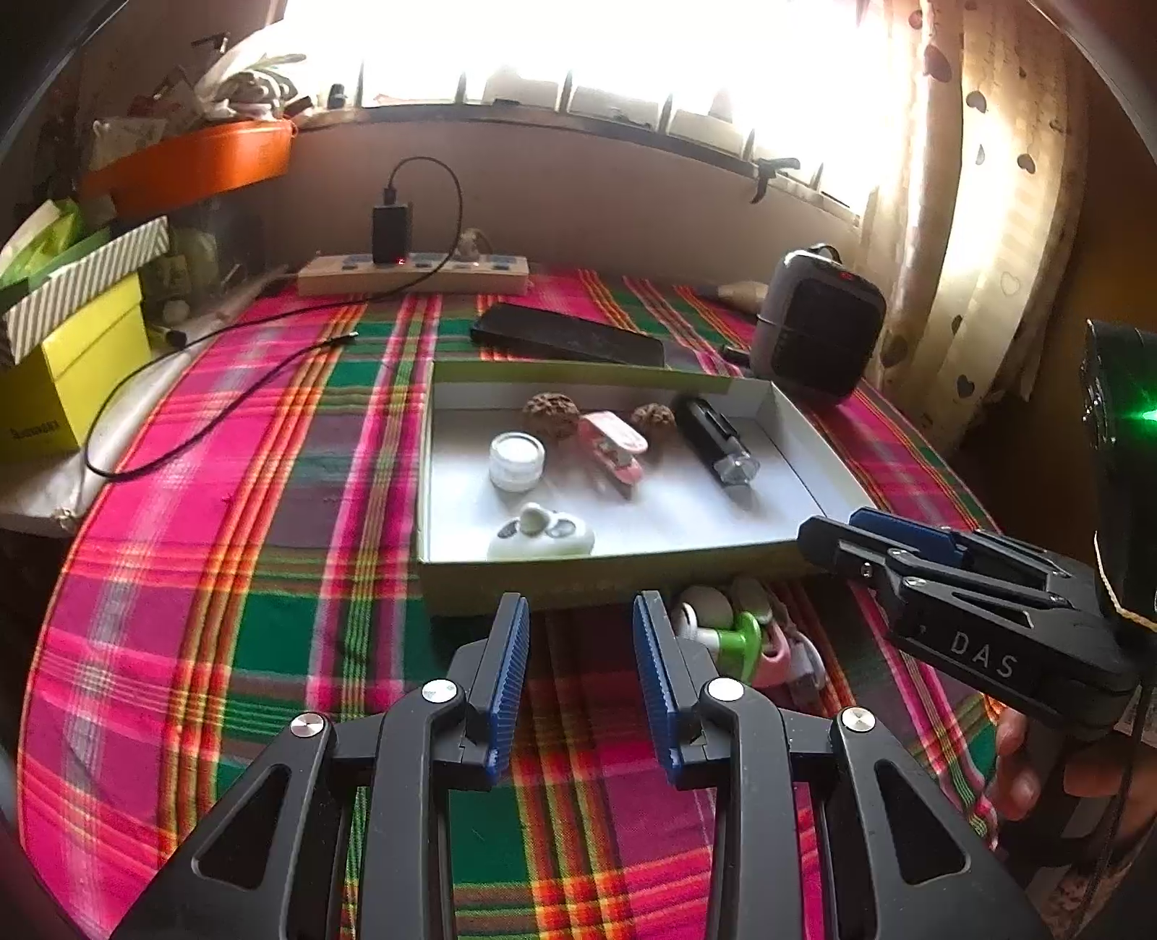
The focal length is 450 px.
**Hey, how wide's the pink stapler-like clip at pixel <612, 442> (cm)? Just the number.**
2.6

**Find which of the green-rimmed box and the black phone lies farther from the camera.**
black phone

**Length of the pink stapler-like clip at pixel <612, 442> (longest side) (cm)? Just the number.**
4.5

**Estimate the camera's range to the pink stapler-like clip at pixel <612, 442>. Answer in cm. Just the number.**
23.2

